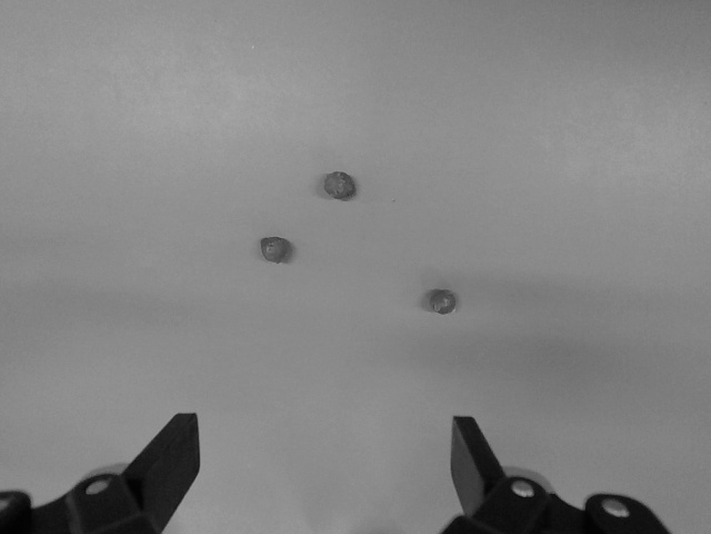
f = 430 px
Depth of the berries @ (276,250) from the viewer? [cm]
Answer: Around 53.4 cm.
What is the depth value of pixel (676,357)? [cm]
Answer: Around 57.9 cm.
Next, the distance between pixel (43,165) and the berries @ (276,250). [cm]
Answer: Around 31.9 cm.
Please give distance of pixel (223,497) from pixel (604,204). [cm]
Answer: Around 68.3 cm.
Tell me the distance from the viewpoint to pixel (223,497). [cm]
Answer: Around 65.5 cm.
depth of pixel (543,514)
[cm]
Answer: Around 9.7 cm.
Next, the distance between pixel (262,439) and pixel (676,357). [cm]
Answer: Around 58.9 cm.
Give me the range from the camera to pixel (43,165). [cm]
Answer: Around 54.3 cm.
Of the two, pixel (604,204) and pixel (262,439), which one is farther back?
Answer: Pixel (262,439).
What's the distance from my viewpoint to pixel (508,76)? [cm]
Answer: Around 50.2 cm.
